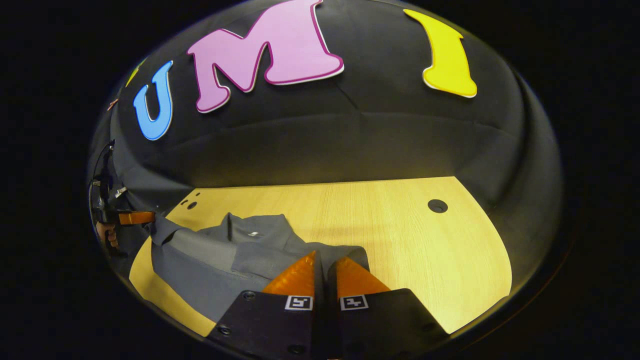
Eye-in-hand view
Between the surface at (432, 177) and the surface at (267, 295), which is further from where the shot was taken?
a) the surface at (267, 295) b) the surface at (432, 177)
b
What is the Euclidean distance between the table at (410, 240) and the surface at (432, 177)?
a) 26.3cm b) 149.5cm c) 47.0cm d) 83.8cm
a
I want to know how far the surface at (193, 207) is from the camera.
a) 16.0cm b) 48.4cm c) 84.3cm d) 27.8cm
b
